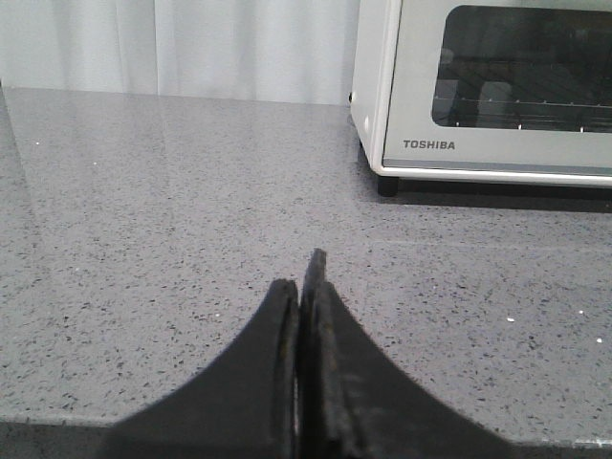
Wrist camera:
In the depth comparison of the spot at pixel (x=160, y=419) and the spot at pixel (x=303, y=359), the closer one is the spot at pixel (x=160, y=419).
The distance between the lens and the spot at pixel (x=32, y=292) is 10.3 in.
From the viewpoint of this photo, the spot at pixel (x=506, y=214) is 15.0 in away.
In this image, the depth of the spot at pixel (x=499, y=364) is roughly 8.8 in.
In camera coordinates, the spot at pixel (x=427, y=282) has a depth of 11.2 in.
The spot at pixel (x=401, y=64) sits 13.9 in from the camera.
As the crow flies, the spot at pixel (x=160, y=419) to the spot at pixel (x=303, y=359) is 2.0 in.
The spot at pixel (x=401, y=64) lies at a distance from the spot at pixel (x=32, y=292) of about 11.2 in.
